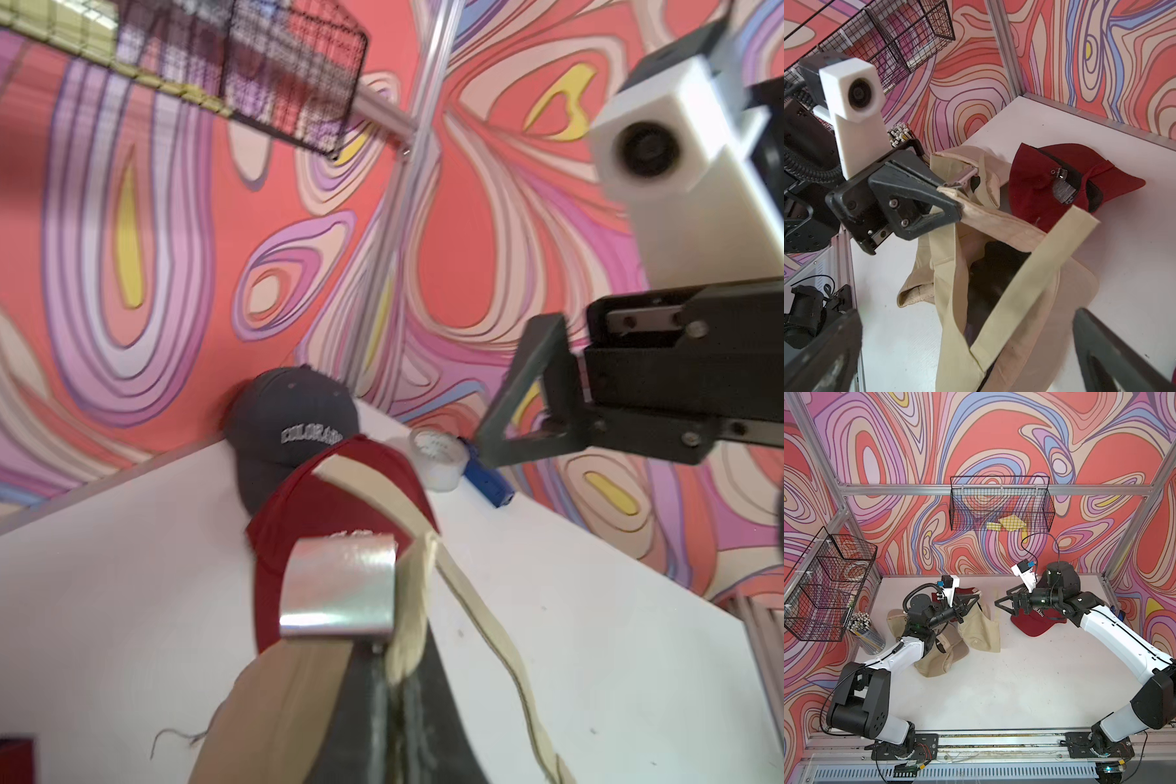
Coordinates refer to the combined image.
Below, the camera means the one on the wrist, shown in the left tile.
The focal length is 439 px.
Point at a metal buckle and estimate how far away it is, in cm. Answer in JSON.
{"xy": [338, 587], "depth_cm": 8.1}
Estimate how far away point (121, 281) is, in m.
0.45
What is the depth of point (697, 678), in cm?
49.2
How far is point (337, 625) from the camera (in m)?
0.08
